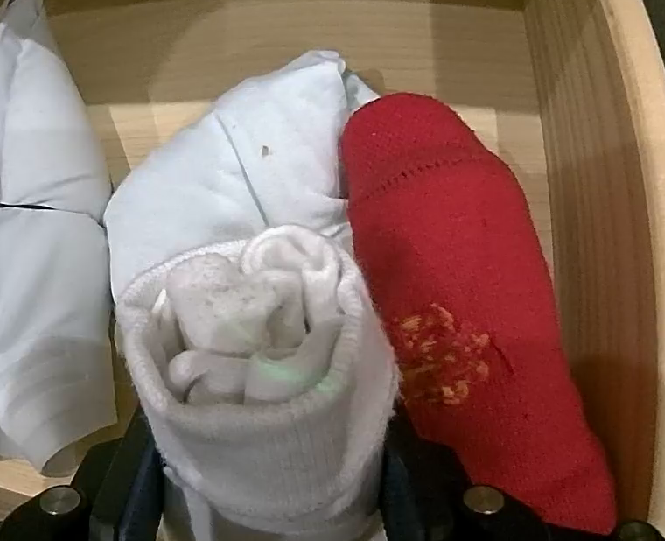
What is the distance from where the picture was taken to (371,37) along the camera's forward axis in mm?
201

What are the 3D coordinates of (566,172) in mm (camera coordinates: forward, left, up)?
(164, -77, 31)

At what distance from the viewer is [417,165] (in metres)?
0.128

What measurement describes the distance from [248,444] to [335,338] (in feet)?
0.071

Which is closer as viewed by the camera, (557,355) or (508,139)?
(557,355)

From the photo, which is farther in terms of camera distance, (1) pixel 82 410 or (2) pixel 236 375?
(1) pixel 82 410

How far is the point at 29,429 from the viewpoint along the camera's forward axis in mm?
118

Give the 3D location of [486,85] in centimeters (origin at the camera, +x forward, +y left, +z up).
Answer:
(19.4, -6.0, 7.0)

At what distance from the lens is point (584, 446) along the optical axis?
11.0 cm

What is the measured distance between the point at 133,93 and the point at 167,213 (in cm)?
8.3

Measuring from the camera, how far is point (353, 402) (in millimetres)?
83

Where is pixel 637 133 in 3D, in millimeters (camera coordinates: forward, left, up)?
(113, -75, 32)

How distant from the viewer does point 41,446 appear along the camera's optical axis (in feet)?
0.386

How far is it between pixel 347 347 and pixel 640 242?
79 millimetres

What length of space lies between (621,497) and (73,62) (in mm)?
253

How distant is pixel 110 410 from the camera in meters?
0.146

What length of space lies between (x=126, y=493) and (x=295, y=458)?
28 mm

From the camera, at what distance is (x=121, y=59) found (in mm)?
204

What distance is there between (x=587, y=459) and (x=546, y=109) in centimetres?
12.7

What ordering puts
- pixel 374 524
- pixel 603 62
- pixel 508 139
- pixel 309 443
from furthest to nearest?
1. pixel 508 139
2. pixel 603 62
3. pixel 374 524
4. pixel 309 443

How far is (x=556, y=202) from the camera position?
0.176 m

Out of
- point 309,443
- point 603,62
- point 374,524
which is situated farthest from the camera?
point 603,62

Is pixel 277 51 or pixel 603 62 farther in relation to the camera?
pixel 277 51
